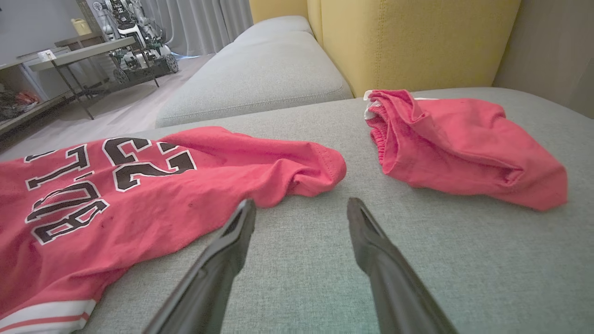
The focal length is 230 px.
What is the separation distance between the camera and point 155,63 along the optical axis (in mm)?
2465

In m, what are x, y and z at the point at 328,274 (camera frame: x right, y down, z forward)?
(0.023, 0.078, 0.170)

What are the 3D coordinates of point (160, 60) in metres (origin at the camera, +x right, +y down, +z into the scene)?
(-1.500, -1.176, 2.506)

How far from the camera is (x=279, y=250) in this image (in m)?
0.188

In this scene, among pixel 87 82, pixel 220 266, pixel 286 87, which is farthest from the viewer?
pixel 87 82

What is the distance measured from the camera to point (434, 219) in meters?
0.190

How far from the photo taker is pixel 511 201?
0.606 ft

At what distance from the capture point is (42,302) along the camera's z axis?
0.154 m

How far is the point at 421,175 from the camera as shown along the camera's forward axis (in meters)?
0.194

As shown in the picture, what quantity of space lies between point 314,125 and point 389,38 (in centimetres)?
29.0

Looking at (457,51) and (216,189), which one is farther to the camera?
(457,51)

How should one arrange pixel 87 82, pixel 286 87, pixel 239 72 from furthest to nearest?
pixel 87 82
pixel 239 72
pixel 286 87

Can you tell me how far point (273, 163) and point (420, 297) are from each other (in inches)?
7.62

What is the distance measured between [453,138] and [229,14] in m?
3.606

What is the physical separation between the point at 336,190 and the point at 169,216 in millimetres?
152

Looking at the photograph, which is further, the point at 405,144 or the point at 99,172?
the point at 99,172

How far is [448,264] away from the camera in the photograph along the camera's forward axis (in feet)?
0.534

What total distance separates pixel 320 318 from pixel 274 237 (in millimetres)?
69

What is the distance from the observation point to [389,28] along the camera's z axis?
458 millimetres

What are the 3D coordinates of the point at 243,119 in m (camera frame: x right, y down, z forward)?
(-0.092, -0.082, 0.401)

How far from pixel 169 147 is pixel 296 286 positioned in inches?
8.12

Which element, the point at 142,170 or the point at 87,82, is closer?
the point at 142,170

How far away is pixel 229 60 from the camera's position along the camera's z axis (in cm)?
90.1
